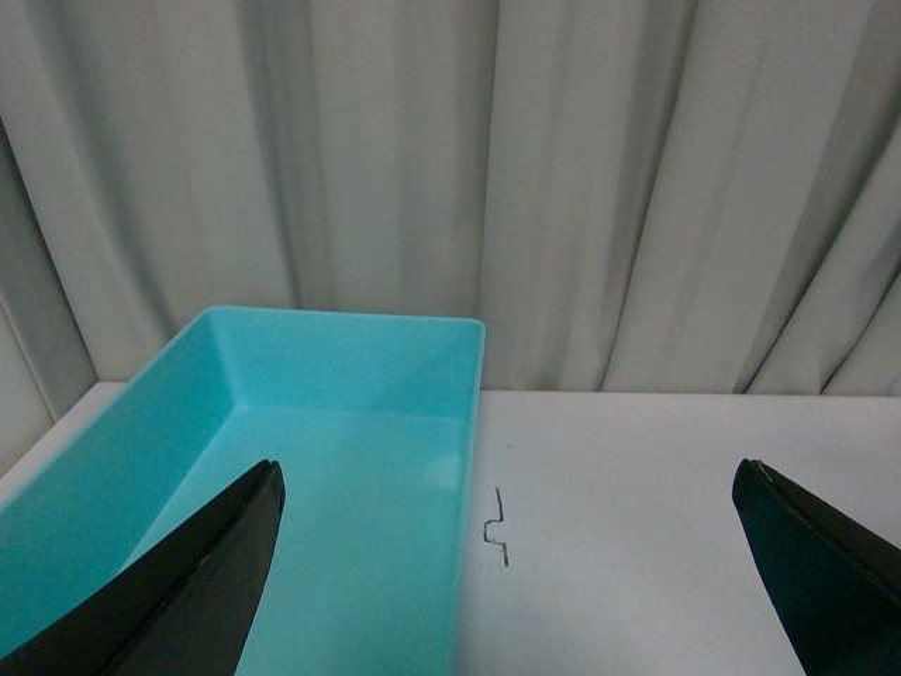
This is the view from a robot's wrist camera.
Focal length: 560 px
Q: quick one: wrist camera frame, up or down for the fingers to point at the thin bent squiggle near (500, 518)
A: down
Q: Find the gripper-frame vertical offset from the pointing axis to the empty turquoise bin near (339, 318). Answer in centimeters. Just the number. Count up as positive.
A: -14.4
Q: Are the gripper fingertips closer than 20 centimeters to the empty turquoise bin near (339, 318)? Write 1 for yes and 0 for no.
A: 0
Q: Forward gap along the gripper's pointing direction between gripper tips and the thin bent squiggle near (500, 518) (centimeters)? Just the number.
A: 21.8
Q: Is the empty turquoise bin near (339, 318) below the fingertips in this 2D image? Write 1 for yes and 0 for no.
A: 0
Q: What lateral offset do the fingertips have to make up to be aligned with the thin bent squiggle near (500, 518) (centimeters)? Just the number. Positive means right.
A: 2.9
